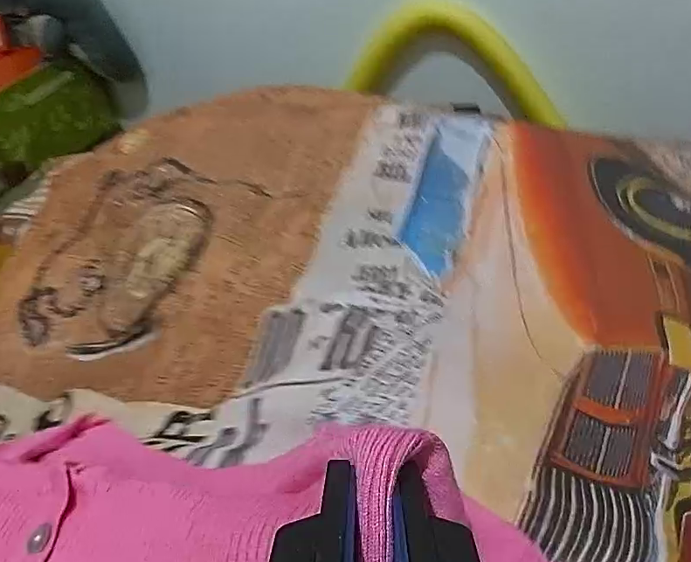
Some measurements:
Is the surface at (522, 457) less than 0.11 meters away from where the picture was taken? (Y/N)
N
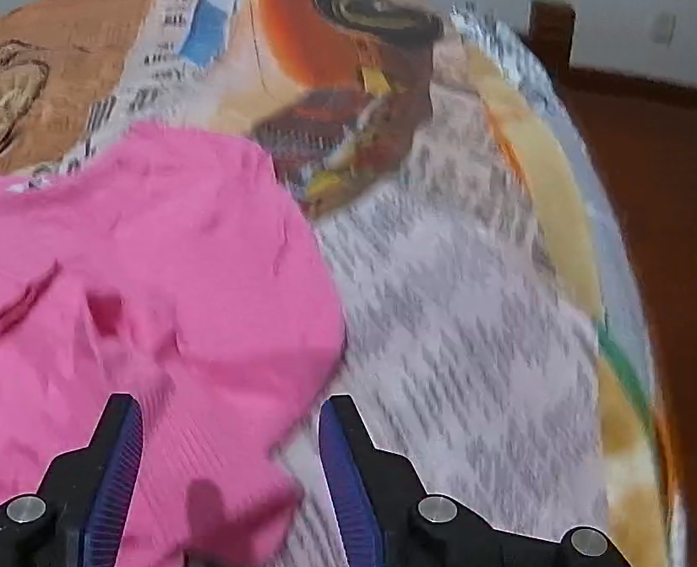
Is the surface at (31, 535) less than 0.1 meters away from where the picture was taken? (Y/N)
Y
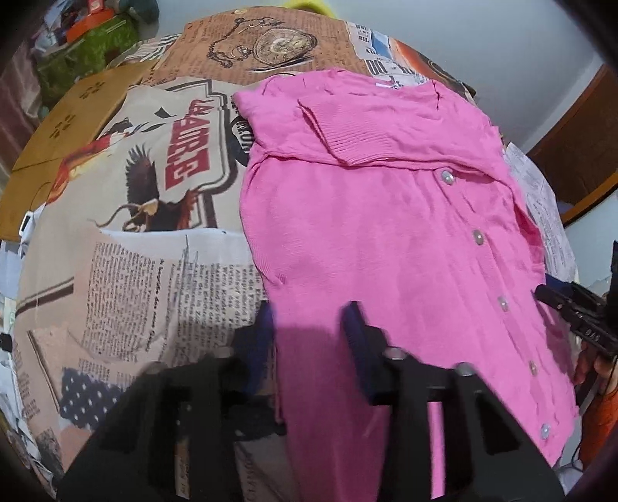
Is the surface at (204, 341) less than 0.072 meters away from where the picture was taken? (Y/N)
N
